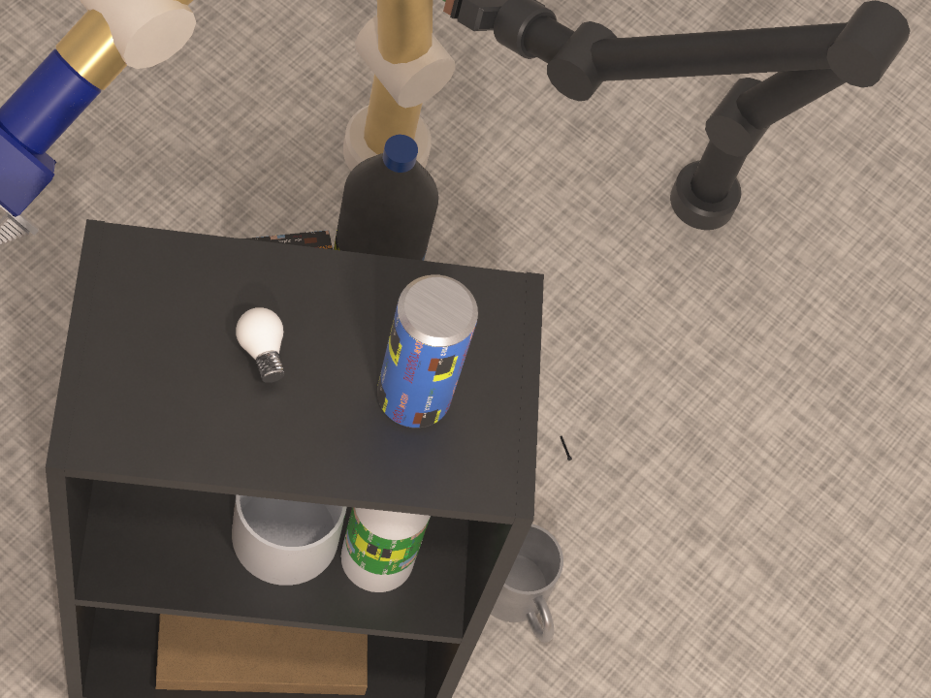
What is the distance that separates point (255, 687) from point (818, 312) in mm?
731

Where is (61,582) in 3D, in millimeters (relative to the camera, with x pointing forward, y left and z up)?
(1544, 313, -181)

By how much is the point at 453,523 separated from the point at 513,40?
0.60 metres

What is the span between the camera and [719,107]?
2.00 meters

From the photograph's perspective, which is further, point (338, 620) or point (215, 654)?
point (215, 654)

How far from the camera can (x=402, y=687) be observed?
1.85 m

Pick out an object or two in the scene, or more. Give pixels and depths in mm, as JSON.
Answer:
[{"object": "can", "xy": [426, 350], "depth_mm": 1296}, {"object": "mug", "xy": [531, 584], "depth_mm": 1929}]

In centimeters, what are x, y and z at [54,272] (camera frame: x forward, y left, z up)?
(201.2, 41.4, 7.7)

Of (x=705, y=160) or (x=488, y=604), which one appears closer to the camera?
(x=488, y=604)

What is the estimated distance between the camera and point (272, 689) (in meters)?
1.82

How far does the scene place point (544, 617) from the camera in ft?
6.07

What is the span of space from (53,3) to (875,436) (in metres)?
0.99

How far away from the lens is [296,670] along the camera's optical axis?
5.964 ft

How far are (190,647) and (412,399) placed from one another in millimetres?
553

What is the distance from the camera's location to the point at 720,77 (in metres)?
2.25

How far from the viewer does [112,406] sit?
4.522 ft

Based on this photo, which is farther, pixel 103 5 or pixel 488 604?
pixel 103 5

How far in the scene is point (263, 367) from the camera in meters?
1.38
